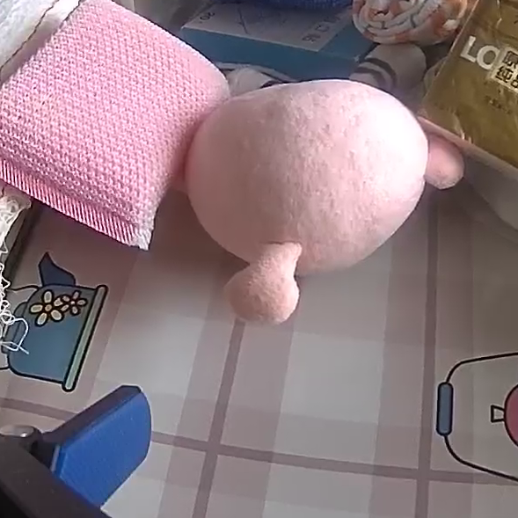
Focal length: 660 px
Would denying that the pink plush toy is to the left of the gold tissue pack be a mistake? yes
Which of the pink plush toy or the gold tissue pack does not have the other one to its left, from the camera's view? the pink plush toy
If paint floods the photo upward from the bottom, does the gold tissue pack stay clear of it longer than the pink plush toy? yes
